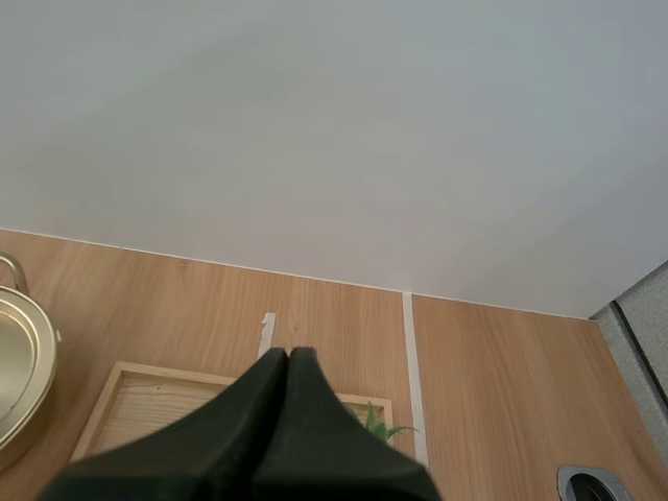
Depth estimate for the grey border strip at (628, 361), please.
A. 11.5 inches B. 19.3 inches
B.
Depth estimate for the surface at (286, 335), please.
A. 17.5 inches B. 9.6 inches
A.
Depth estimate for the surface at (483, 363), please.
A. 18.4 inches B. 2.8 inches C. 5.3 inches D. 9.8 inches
A.
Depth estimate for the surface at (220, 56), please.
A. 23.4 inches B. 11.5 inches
B.
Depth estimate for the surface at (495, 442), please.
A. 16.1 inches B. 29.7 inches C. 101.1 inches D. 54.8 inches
A.
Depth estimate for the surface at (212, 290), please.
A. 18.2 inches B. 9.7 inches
A.
